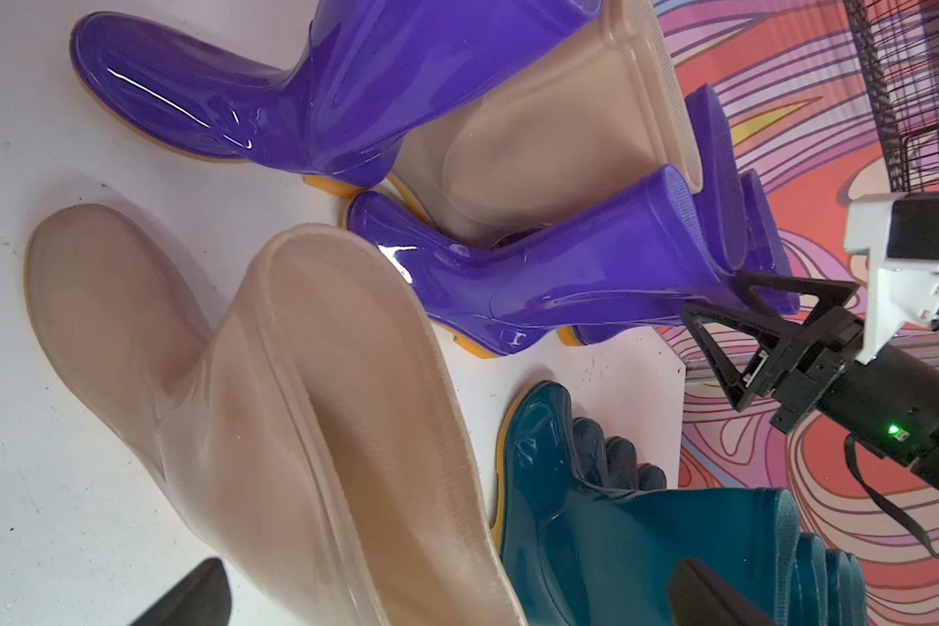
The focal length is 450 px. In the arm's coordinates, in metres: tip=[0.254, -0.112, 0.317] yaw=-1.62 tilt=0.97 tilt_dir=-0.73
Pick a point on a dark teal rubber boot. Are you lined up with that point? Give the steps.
Dark teal rubber boot: pixel (596, 545)
Spot straight below the gripper: (346, 551)
Offset right in the image: about 0.329 m
Offset up in the image: about -0.058 m
Image right, in the arm's axes = (cos(yaw), sin(yaw)) = (cos(-1.62), sin(-1.62)) = (-0.049, -0.999)
Image up, in the arm's axes = (-sin(yaw), cos(yaw)) = (0.999, -0.049)
Move = offset right * image right + offset up * image up = 0.329 * (-0.049, -0.999) + (-0.058) * (0.999, -0.049) = (-0.074, -0.326) m
Goal = tip + move = (0.254, -0.112) + (-0.074, -0.326) = (0.180, -0.438) m
Length of the move = sqrt((-0.074)^2 + (-0.326)^2) = 0.334 m
Lined up (within 0.02 m)? 0.334 >= 0.02, so no
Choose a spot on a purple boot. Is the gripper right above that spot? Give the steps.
Purple boot: pixel (443, 8)
Spot straight below the gripper: (346, 551)
Offset right in the image: about 0.062 m
Offset up in the image: about 0.240 m
Image right, in the arm's axes = (cos(yaw), sin(yaw)) = (cos(-1.62), sin(-1.62)) = (-0.049, -0.999)
Image up, in the arm's axes = (-sin(yaw), cos(yaw)) = (0.999, -0.049)
Move = offset right * image right + offset up * image up = 0.062 * (-0.049, -0.999) + 0.240 * (0.999, -0.049) = (0.237, -0.074) m
Goal = tip + move = (0.254, -0.112) + (0.237, -0.074) = (0.491, -0.186) m
Length of the move = sqrt(0.237^2 + (-0.074)^2) = 0.248 m
Lined up (within 0.02 m)? 0.248 >= 0.02, so no
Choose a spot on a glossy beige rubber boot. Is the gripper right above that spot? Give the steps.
Glossy beige rubber boot: pixel (578, 126)
Spot straight below the gripper: (346, 551)
Offset right in the image: about 0.225 m
Offset up in the image: about 0.261 m
Image right, in the arm's axes = (cos(yaw), sin(yaw)) = (cos(-1.62), sin(-1.62)) = (-0.049, -0.999)
Image up, in the arm's axes = (-sin(yaw), cos(yaw)) = (0.999, -0.049)
Move = offset right * image right + offset up * image up = 0.225 * (-0.049, -0.999) + 0.261 * (0.999, -0.049) = (0.250, -0.238) m
Goal = tip + move = (0.254, -0.112) + (0.250, -0.238) = (0.504, -0.350) m
Length of the move = sqrt(0.250^2 + (-0.238)^2) = 0.345 m
Lined up (within 0.02 m)? 0.345 >= 0.02, so no
